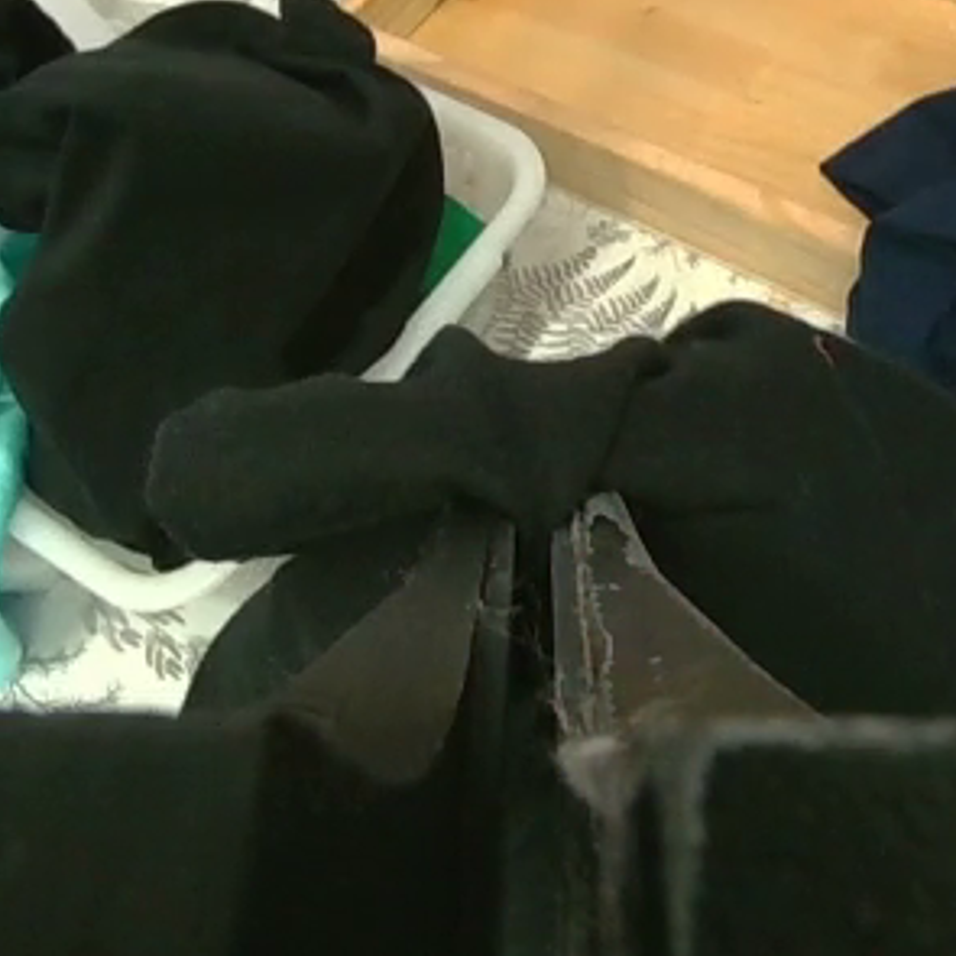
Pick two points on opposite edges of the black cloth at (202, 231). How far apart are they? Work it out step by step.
Physical span ≈ 16.6 cm
Opposite edges: (2, 314), (434, 137)
Apparent span = √((434 - 2)² + (314 - 137)²) = 467 px
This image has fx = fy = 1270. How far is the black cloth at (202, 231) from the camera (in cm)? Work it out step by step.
Distance from the camera = focal length × physical span / apparent span = 1270 × 16.6 / 467 = 45.1 cm
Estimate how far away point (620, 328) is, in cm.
63.3
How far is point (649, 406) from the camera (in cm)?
14.1
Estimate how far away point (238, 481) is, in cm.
13.7
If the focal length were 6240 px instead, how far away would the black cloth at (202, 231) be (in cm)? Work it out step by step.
Distance from the camera = focal length × physical span / apparent span = 6240 × 16.6 / 467 = 221.8 cm
